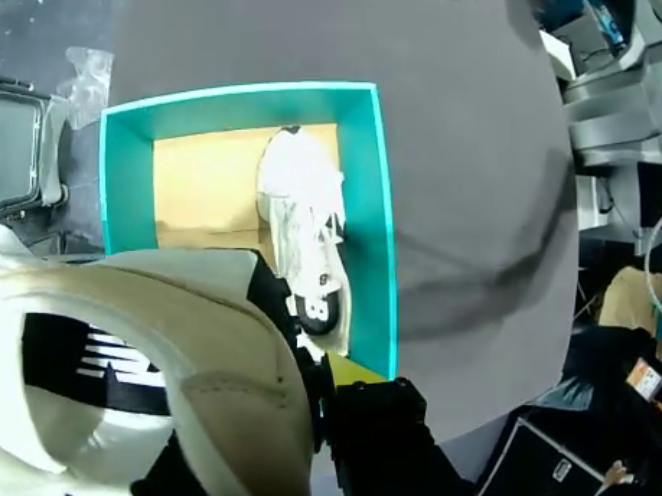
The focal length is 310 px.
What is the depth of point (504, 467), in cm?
142.5
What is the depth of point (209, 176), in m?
0.398
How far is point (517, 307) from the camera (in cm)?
52.4
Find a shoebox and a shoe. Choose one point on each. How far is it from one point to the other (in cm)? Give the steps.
Shoebox: pixel (182, 153), depth: about 38.8 cm
Shoe: pixel (300, 201), depth: about 34.0 cm
Gap across the image: about 18.7 cm
Depth gap = 38.8 - 34.0 = 4.8 cm
Straight-line distance = sqrt(gap across the image^2 + depth gap^2) = sqrt(18.7^2 + 4.8^2) = 19.3 cm
